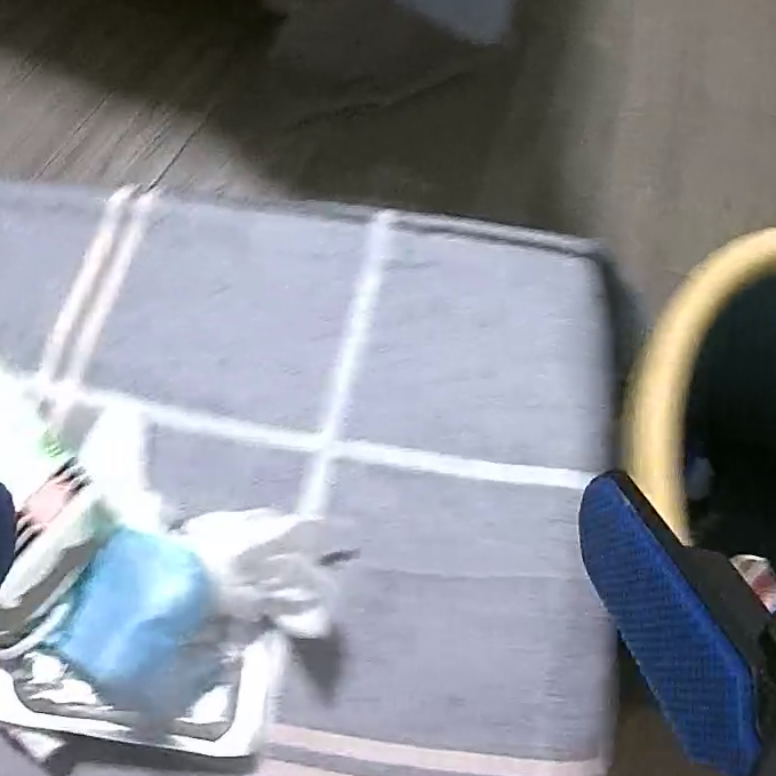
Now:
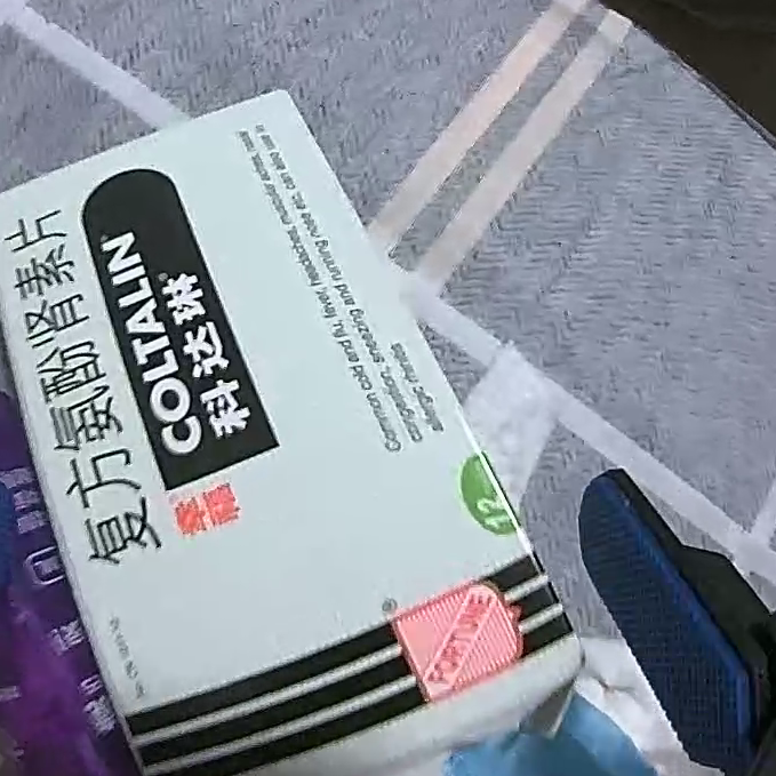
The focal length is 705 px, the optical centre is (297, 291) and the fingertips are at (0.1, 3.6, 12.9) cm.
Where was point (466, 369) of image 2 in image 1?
[94, 413]
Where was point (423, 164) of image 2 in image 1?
[57, 327]
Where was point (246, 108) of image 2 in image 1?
out of view
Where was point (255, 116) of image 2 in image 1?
out of view
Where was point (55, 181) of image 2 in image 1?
out of view
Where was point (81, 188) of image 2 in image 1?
out of view
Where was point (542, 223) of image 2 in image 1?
[123, 328]
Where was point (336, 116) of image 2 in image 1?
[11, 324]
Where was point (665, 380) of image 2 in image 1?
[223, 373]
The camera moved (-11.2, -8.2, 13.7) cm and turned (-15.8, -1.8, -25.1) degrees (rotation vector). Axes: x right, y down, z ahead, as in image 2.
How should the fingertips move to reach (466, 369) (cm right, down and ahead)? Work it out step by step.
Match in image 1: (94, 413)
Lens distortion: small
Corrected for the turn = (94, 413) rotated by (15.8, 1.8, 25.1) degrees = (126, 130)
Shift in x = 126 - 466 = -340 px
Pixels from centre = 126 - 297 = -171 px
Depth = (focal length * move right - pixels from centre * move ahead) / shift = (705 * (-11.2) - (-171) * 13.7) / (-340) = (-7896 - (-2342.7)) / (-340) = -5553.3 / (-340) = 16.3 cm
Right of the camera = (x - centre x) * depth / focal length = (466 - 297) * 16.3 / 705 = 3.9 cm
Down from the camera = (y - centre y) * depth / focal length = (369 - 291) * 16.3 / 705 = 1.8 cm
From the fingertips = (right, down, depth) - fingertips = (3.9, 1.8, 16.3) - (0.1, 3.6, 12.9) = (3.8, -1.8, 3.4) cm
Between the fingers? no
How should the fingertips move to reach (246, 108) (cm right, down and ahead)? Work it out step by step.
Match in image 1: out of view, so can't triangulate
Depth by eye: about 14.4 cm
Right of the camera: about -1.1 cm
Down from the camera: about -3.9 cm
From the fingertips = (right, down, depth) - fingertips = (-1.1, -3.9, 14.4) - (0.1, 3.6, 12.9) = (-1.2, -7.5, 1.5) cm
Between the fingers? no
